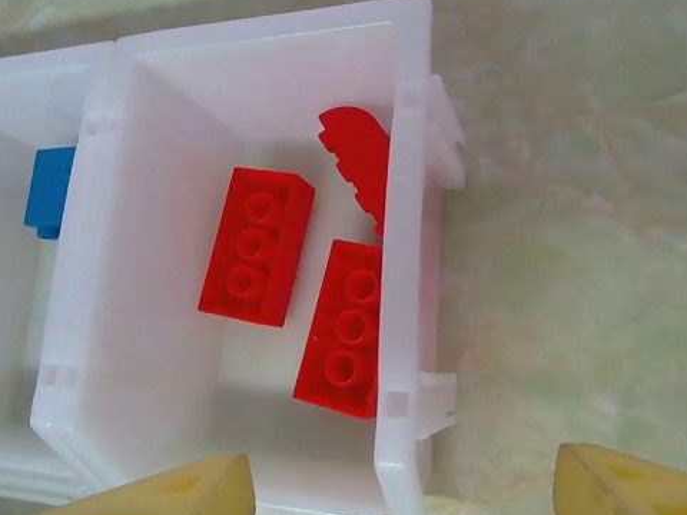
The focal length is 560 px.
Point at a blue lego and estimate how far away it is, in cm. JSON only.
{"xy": [52, 169], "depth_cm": 26.3}
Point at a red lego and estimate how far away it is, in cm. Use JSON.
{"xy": [252, 269], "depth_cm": 23.2}
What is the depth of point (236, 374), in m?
0.249
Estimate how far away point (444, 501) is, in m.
0.215
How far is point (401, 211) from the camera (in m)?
0.161
